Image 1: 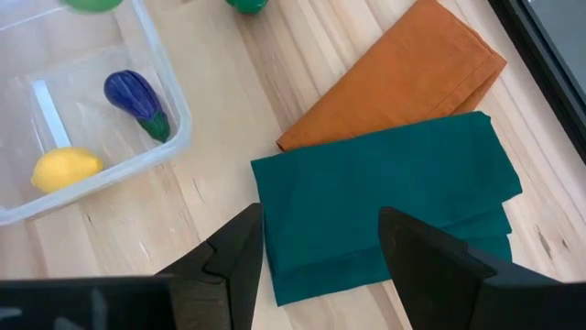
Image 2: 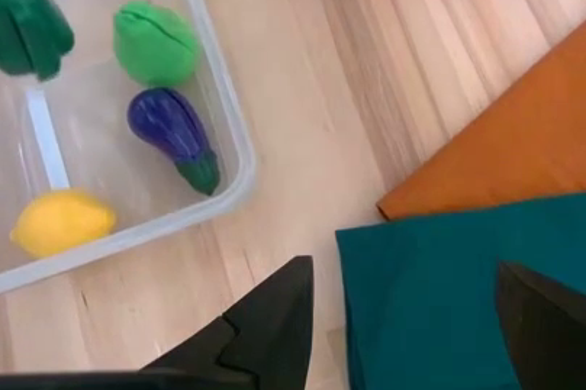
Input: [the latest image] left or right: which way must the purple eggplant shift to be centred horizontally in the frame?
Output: right
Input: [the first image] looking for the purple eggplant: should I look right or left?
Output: left
